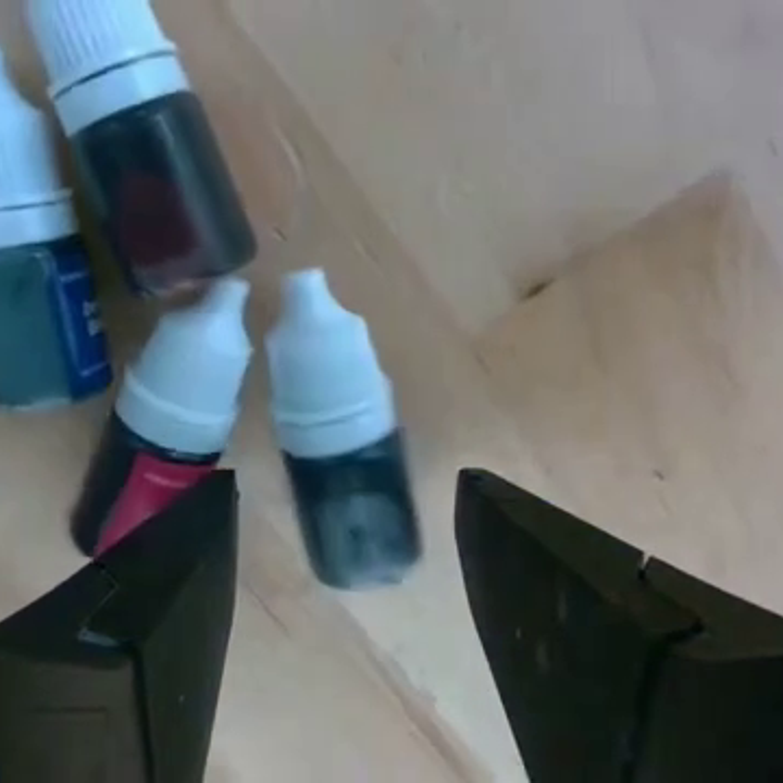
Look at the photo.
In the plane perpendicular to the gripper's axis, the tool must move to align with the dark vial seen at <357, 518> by 1 millimetre left and 0 millimetres down.
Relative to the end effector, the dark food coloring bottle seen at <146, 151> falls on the left.
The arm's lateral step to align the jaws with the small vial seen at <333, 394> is 5 millimetres left.
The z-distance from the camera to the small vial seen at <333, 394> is 101 millimetres.
